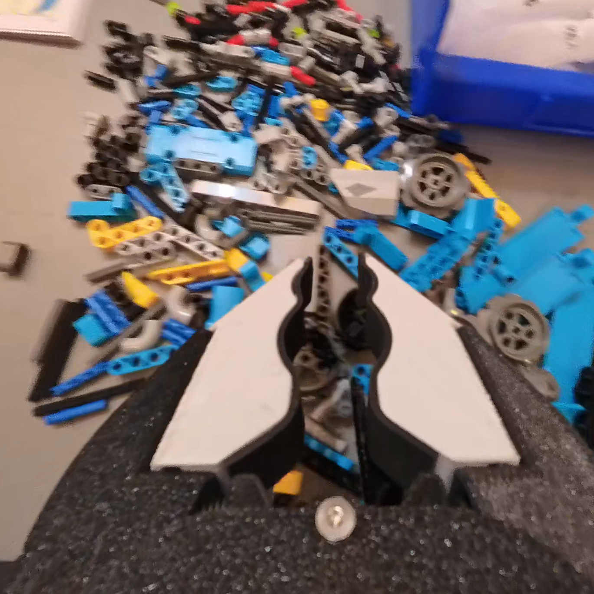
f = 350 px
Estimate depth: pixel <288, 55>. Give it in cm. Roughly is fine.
Approximately 22 centimeters.
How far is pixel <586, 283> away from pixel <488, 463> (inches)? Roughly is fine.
Approximately 7 inches.
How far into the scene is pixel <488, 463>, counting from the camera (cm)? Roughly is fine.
Approximately 6 centimeters.
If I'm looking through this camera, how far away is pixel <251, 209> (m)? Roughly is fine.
Approximately 0.20 meters.
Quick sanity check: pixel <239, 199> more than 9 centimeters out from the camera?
Yes.
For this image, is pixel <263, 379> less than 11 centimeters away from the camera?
Yes.
